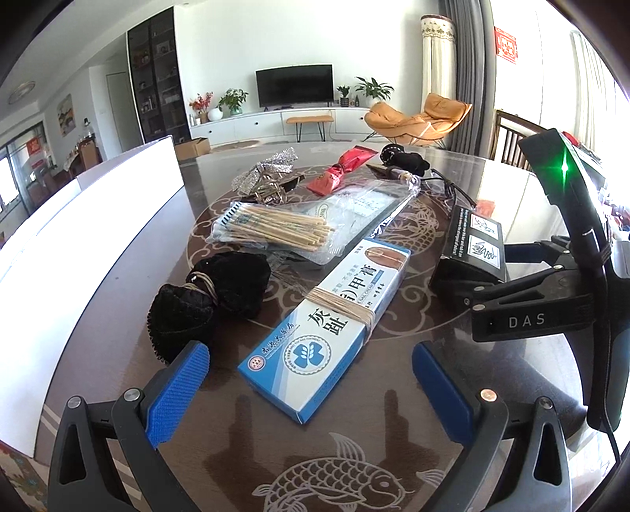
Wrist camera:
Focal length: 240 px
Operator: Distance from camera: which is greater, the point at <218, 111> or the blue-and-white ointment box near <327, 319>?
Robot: The point at <218, 111>.
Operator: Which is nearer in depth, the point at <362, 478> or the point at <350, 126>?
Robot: The point at <362, 478>.
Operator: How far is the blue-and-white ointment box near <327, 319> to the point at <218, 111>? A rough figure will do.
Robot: Around 3198 mm.
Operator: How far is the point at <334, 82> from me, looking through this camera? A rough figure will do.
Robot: Around 2155 mm.
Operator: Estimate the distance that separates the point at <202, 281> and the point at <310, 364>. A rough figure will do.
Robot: Around 86 mm.
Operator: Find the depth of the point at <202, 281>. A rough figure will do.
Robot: Around 146 mm.
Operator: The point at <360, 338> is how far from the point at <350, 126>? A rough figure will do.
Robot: Around 2853 mm.
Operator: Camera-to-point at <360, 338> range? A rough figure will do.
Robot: Around 131 mm.
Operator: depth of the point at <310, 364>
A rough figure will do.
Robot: Around 115 mm.
